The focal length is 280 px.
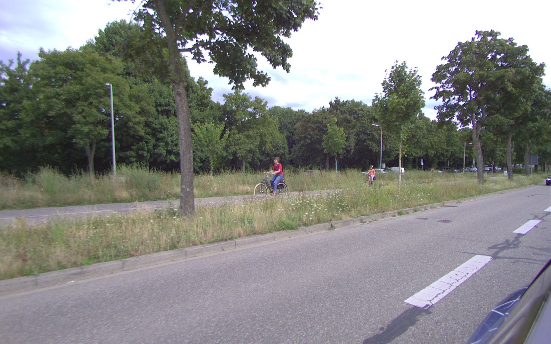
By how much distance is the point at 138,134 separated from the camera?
24701 mm

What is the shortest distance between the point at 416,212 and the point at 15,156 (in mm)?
29895

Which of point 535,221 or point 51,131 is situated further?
point 51,131

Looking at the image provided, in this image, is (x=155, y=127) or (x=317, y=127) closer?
(x=155, y=127)

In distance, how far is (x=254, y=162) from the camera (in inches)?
1730

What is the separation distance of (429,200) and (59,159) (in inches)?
1147

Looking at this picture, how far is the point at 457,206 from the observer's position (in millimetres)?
11790

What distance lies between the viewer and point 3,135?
22463 millimetres

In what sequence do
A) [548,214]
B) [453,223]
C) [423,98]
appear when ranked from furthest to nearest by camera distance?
[423,98] → [548,214] → [453,223]

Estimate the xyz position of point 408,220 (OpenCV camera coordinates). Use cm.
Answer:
(406, 149, 848)

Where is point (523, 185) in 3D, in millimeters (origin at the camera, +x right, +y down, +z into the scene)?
(21714, 1436, 24586)

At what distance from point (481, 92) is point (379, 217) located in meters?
18.9

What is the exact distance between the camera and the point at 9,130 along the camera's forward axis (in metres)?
23.1

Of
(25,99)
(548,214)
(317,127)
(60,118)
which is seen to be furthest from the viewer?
(317,127)

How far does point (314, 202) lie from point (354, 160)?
51.7 meters

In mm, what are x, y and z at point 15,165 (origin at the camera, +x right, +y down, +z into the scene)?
(-21253, -248, 23619)

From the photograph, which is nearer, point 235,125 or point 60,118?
point 60,118

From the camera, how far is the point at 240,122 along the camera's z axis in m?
34.3

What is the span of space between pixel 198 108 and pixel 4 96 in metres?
16.9

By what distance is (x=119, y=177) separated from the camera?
11103 mm

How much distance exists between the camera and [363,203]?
9.79 metres

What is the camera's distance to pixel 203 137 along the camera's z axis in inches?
678

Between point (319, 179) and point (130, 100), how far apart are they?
14611 millimetres
